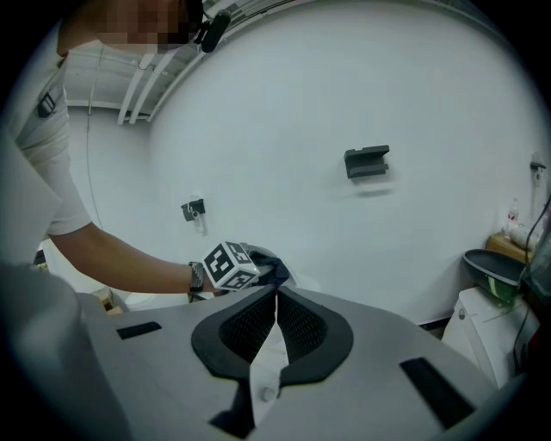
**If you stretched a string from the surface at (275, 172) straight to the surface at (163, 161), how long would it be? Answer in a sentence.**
The surface at (163, 161) lies at a distance from the surface at (275, 172) of about 136.6 centimetres.

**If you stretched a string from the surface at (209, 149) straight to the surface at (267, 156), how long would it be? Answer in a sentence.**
The surface at (267, 156) lies at a distance from the surface at (209, 149) of about 47.0 centimetres.

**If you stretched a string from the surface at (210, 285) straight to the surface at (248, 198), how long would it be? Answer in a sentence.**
The surface at (248, 198) lies at a distance from the surface at (210, 285) of about 55.8 centimetres.

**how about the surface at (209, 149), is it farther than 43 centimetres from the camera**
yes

